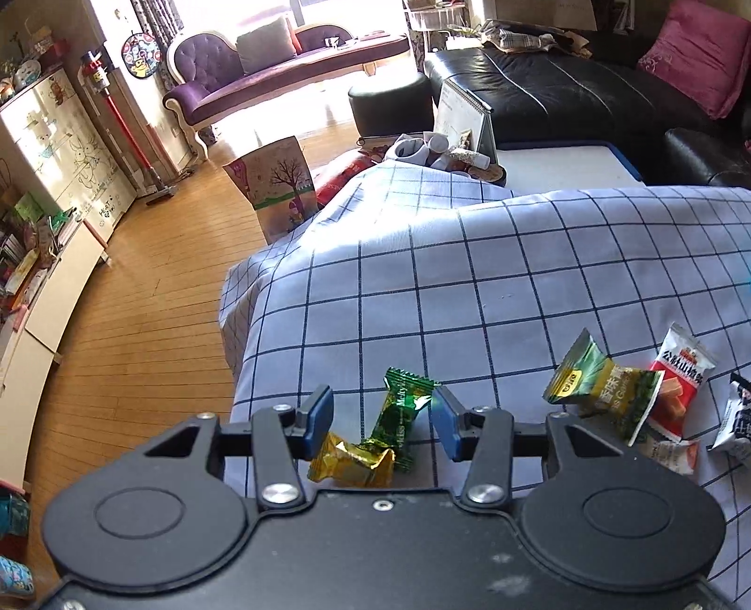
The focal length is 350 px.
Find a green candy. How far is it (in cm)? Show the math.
Location: (399, 418)
Opposite edges: (387, 447), (413, 373)
Span in the image = √((413 - 387)² + (447 - 373)²) = 78 px
Physical span ≈ 4.5 cm
Distance = focal length × physical span / span in the image = 350 × 4.5 / 78 = 20.2 cm
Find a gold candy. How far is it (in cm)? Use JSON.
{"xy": [352, 462], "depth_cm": 17.5}
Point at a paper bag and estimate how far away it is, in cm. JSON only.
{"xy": [277, 183], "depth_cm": 63.6}
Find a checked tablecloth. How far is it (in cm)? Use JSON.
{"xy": [470, 291], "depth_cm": 24.2}
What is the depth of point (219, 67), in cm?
187.1
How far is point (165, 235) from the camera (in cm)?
160.4
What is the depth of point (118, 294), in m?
1.410
